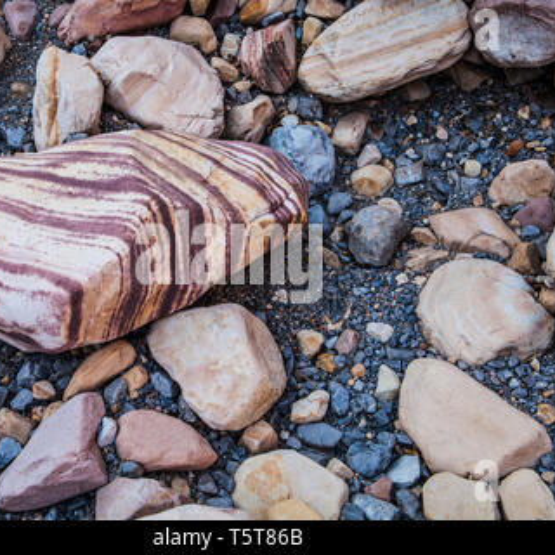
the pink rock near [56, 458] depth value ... 87.4 cm
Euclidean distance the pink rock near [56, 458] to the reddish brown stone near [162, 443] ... 9.2 cm
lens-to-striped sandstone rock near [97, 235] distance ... 90.5 cm
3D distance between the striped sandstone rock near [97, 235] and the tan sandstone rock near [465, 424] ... 35.9 cm
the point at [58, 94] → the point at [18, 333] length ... 27.2 cm
